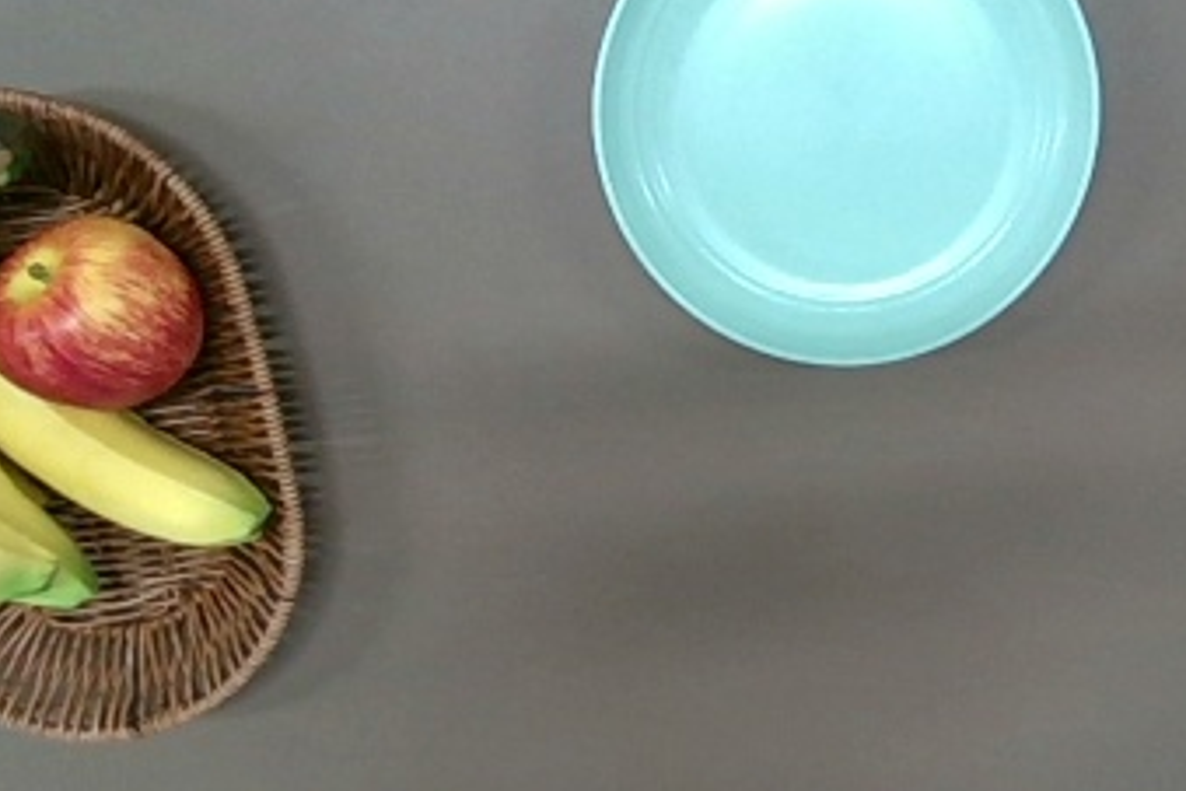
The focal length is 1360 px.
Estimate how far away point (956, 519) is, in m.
0.59
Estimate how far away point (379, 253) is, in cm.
56.7
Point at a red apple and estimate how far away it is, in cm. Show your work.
Position in the image: (89, 320)
Edges: (53, 398), (138, 229)
Apparent size = sqrt((138 - 53)**2 + (398 - 229)**2) = 189 px
True size ~ 7.2 cm
Depth = focal length * true size / apparent size = 1360 * 7.2 / 189 = 51.8 cm
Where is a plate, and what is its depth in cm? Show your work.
Position in the image: (844, 99)
Edges: (596, 110), (1096, 110)
Apparent size = 1096 - 596 = 500 px
True size ~ 19.5 cm
Depth = focal length * true size / apparent size = 1360 * 19.5 / 500 = 53.0 cm
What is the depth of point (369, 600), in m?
0.60
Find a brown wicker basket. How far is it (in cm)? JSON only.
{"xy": [176, 631], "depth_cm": 59.3}
